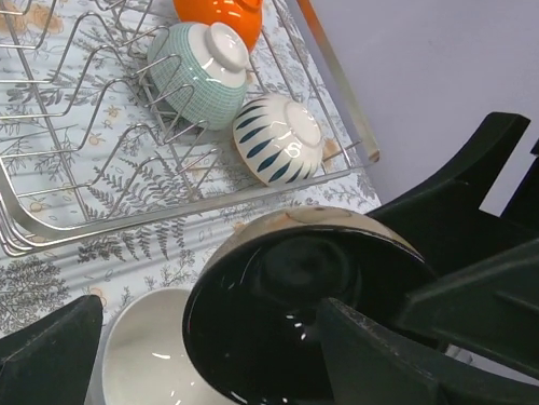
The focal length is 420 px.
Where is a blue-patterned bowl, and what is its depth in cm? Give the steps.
Position in the image: (280, 139)
Edge pixels: (257, 97), (298, 179)
Apparent size = √((298 − 257)² + (179 − 97)²) = 92 px
True size ≈ 9.6 cm
Depth = focal length × true size ÷ apparent size = 420 × 9.6 ÷ 92 = 43.8 cm
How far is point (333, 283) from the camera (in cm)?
19.7
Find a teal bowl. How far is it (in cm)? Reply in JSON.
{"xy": [199, 57], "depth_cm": 38.3}
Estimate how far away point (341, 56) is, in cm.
70.0
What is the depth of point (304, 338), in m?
0.208
